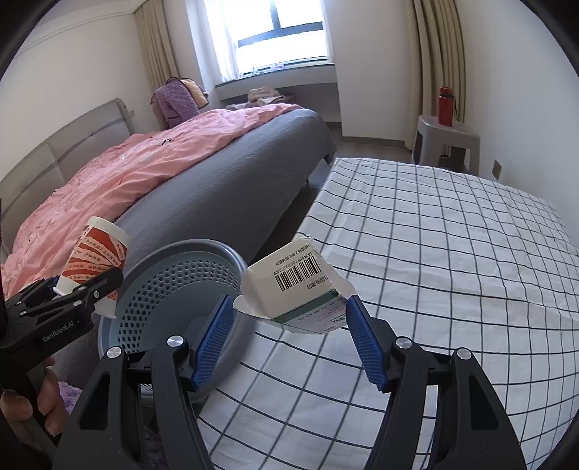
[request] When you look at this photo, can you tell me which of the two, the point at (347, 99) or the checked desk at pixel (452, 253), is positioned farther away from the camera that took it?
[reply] the point at (347, 99)
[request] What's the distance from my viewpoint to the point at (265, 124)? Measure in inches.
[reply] 32.2 inches
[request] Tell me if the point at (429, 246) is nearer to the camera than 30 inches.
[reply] yes
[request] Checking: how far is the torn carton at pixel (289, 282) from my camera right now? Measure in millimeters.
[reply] 112 millimeters
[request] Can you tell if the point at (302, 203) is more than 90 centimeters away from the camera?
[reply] yes
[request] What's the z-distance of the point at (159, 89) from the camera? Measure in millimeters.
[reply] 1307 millimeters
